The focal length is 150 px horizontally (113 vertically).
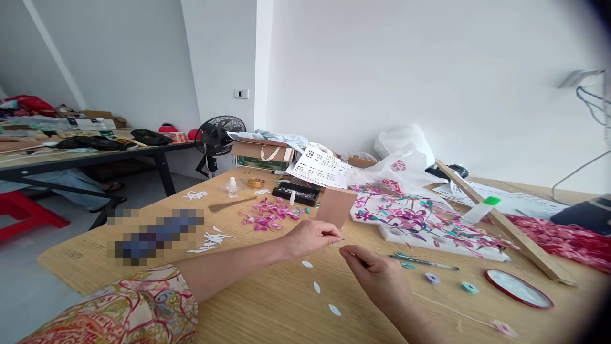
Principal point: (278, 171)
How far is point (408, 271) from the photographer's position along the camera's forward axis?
30.9 centimetres

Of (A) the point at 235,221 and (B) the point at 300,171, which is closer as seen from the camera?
(A) the point at 235,221

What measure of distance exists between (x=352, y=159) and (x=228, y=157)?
3.416 ft

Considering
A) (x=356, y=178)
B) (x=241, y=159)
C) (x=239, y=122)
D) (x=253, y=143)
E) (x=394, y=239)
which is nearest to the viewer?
(x=394, y=239)

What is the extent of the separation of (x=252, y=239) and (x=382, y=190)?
25.07 inches

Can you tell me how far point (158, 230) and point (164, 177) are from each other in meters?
1.13

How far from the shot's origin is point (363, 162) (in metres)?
0.80

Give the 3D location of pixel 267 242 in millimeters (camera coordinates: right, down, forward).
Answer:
(-18, 152, 240)

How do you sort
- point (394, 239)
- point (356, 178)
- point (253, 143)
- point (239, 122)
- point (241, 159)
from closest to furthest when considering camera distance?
1. point (394, 239)
2. point (356, 178)
3. point (253, 143)
4. point (241, 159)
5. point (239, 122)

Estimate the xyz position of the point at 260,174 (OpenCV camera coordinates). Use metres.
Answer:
(-0.095, 0.019, 0.753)

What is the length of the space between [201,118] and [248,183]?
1.09 meters

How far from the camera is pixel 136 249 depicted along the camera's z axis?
0.31 m

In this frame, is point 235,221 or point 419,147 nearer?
point 235,221

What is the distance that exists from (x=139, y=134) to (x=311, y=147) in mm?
1311

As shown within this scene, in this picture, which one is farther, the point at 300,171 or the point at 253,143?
the point at 253,143

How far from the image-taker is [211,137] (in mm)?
1036

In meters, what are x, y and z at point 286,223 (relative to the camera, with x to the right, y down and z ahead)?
(0.021, 0.193, 0.415)

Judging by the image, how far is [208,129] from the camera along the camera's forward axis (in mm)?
1008

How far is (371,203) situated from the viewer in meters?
0.51

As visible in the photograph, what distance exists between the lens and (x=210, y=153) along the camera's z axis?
3.960ft

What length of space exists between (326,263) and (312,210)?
0.630ft

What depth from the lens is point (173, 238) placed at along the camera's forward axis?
361 millimetres

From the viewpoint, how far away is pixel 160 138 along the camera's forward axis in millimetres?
1161
